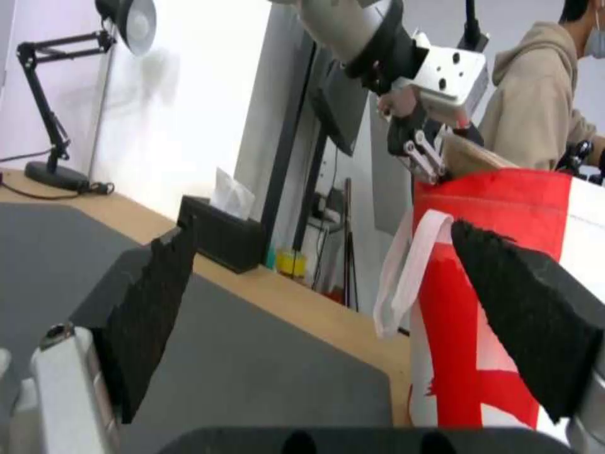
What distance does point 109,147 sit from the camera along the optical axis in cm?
106.0

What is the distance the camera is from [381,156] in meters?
1.969

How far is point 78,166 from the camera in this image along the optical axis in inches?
41.63

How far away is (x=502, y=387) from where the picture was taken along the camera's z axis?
0.856 feet

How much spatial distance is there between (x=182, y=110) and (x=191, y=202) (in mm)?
320

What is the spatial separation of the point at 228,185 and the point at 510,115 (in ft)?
3.036

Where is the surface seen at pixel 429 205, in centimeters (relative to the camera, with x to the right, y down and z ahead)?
(13.8, -1.9, 34.0)

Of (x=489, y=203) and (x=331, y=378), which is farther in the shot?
(x=331, y=378)

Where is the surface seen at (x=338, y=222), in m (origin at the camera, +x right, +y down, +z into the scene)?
(0.307, -0.042, 2.807)

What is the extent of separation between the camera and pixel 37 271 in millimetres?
456

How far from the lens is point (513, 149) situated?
39.31 inches

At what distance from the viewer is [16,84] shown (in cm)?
110.8

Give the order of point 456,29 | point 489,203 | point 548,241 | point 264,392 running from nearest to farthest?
point 548,241 → point 489,203 → point 264,392 → point 456,29

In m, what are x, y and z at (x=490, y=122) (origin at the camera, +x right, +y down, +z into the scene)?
(0.674, -0.289, 1.111)

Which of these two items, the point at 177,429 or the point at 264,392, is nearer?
the point at 177,429

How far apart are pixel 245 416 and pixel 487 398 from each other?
25.0cm

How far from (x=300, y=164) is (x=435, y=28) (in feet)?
7.527

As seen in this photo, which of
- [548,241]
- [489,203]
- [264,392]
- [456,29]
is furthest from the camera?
[456,29]

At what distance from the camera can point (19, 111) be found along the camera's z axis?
1107 mm

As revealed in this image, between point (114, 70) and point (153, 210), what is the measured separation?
399 millimetres

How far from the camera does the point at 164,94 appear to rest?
100.2 cm

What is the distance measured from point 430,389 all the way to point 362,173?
2.867 m

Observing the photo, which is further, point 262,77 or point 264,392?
point 262,77
